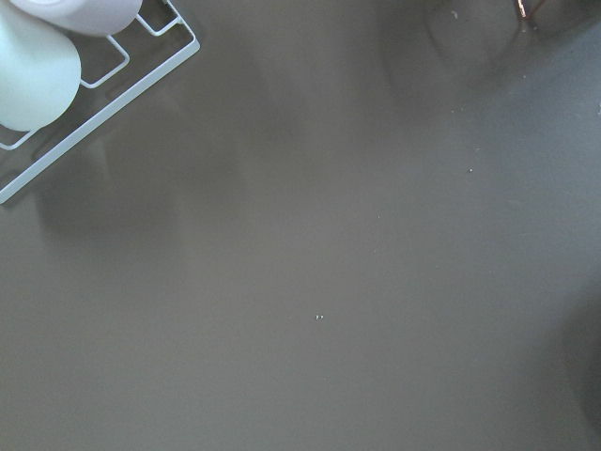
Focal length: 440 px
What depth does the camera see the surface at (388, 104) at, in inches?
14.8 in.
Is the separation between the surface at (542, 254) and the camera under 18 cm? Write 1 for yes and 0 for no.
0
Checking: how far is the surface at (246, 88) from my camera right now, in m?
0.383 m.
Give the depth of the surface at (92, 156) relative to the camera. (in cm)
38.5 cm.
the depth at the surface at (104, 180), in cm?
38.2 cm.
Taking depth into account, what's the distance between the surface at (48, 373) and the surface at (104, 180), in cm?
17.0 cm.
